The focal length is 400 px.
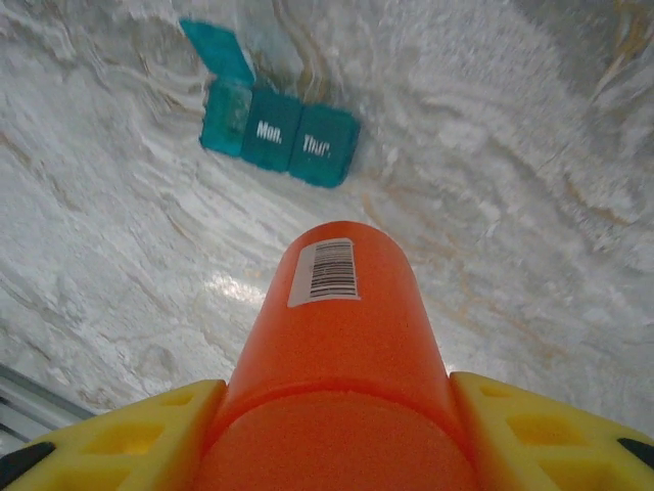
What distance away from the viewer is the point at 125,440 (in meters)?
0.070

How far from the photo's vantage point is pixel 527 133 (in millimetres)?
200

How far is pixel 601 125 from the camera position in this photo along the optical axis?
0.191 m

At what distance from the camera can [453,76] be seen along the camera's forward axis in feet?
0.671

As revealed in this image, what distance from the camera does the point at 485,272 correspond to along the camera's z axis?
0.722ft

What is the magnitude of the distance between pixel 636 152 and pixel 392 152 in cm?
11.6

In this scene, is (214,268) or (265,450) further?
(214,268)

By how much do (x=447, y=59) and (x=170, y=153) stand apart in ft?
0.582

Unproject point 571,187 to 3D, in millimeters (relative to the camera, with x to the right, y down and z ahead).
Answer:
(123, -29, 200)

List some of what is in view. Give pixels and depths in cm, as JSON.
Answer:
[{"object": "orange bottle", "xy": [336, 306], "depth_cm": 9.2}]

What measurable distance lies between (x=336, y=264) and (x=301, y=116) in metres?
0.119

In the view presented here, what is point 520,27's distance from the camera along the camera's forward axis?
192 mm

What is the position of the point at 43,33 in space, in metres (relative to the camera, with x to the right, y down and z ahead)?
(-0.193, -0.144, 0.268)

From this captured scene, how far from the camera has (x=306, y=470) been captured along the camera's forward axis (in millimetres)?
60

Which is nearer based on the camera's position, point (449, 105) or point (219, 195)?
point (449, 105)

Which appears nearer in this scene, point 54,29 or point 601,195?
point 601,195

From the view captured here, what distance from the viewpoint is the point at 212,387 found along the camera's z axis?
3.41 inches

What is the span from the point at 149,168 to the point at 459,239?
204mm
